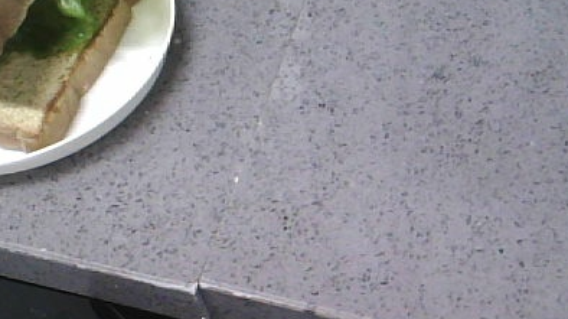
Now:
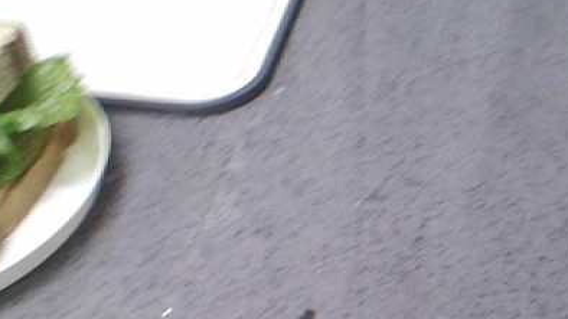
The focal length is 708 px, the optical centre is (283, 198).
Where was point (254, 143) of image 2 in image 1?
[320, 10]
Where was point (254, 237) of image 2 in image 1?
[319, 110]
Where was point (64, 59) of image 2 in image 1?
out of view
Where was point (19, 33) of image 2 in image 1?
out of view
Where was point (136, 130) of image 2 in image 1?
out of view
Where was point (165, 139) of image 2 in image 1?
[230, 0]
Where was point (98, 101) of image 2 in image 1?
out of view
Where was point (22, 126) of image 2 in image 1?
out of view
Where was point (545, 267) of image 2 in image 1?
out of view
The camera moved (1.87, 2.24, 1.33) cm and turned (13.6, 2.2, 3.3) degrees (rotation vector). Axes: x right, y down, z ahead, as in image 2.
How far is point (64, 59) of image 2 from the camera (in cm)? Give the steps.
In image 1: out of view, so can't triangulate
Depth by eye ≈ 38.8 cm
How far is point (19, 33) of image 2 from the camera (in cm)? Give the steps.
In image 1: out of view, so can't triangulate
Depth by eye ≈ 37.7 cm
